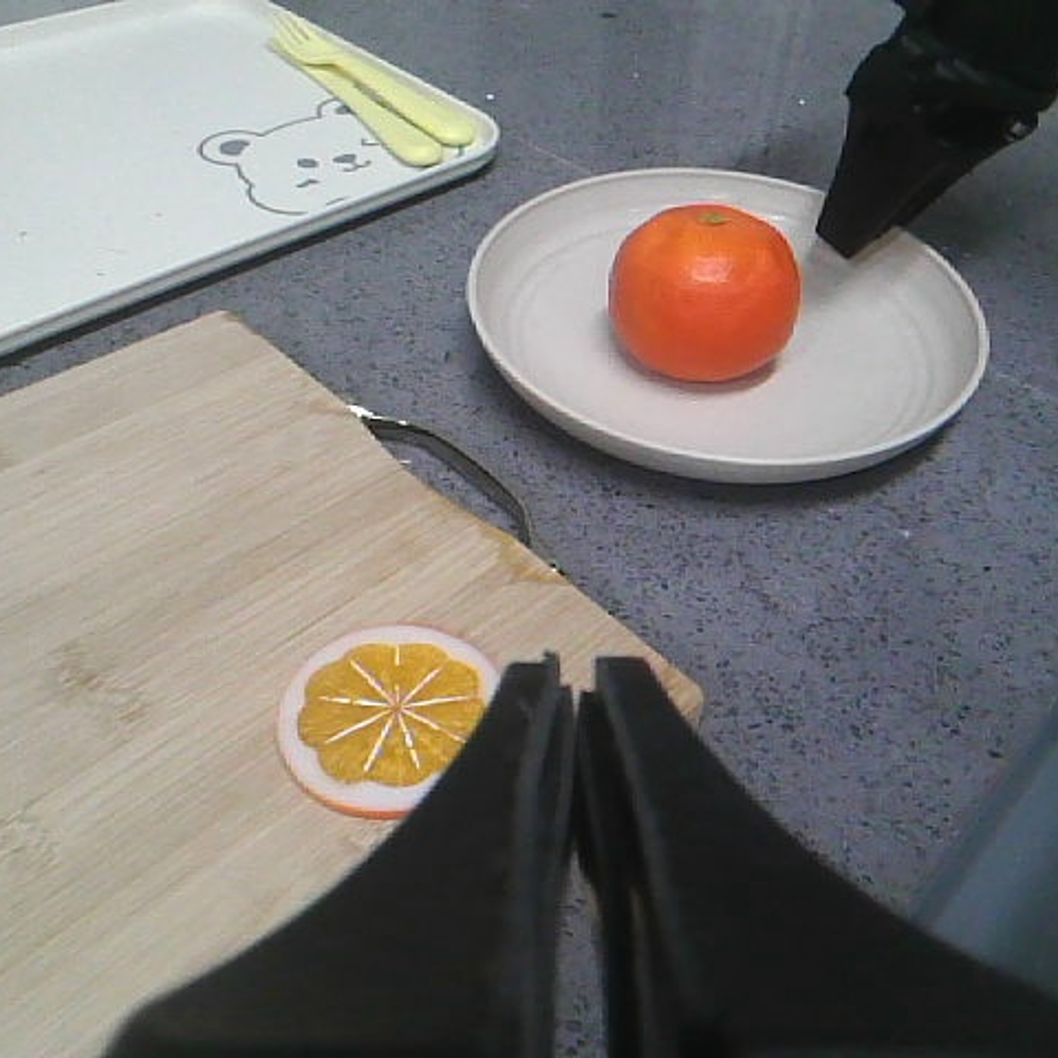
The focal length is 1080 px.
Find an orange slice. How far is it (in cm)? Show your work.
Position in the image: (380, 710)
Edges: (316, 795), (439, 631)
Apparent span = √((439 − 316)² + (795 − 631)²) = 205 px
True span ≈ 5.5 cm
Depth = focal length × true span ÷ apparent span = 1080 × 5.5 ÷ 205 = 29.0 cm
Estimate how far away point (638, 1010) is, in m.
0.080
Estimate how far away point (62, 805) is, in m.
0.259
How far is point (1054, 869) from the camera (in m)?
1.226
